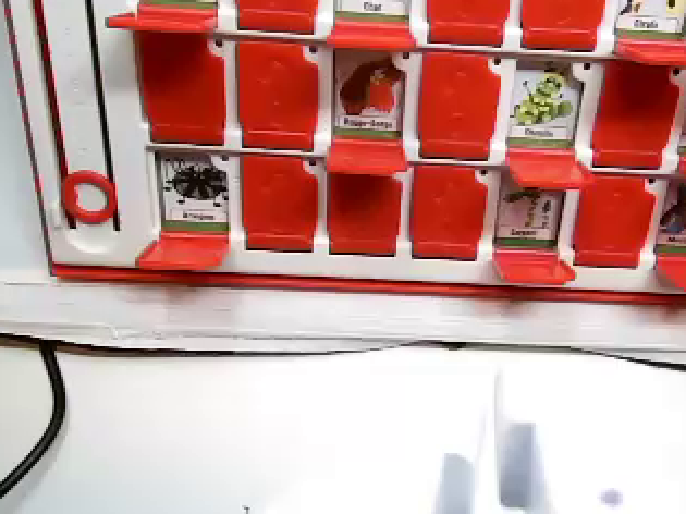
distance camera point column 153, row 177
Round it.
=> ~29 centimetres
How much distance separates the camera from point column 597, row 397? Round it.
=> ~30 centimetres
How far back from the lens is point column 131, row 447? Round it.
=> ~29 centimetres
